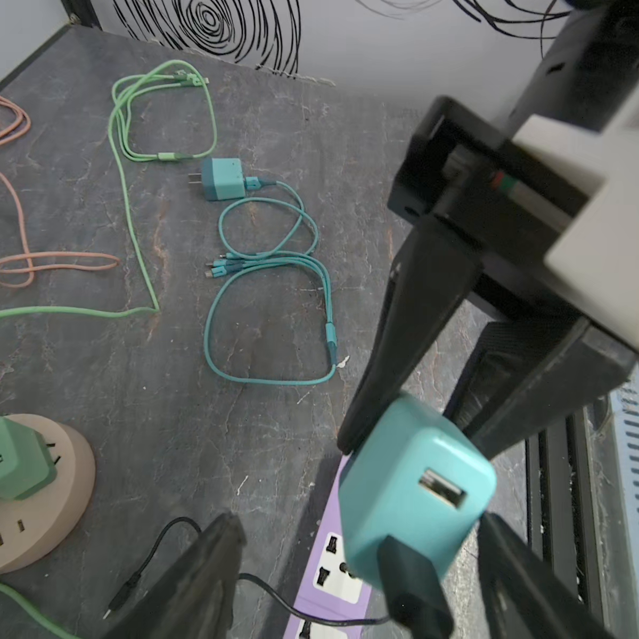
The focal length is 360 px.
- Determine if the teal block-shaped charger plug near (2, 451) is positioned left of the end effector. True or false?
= true
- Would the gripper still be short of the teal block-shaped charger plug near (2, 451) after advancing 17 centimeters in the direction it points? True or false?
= false
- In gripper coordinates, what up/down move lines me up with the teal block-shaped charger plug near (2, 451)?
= 8.0 centimeters down
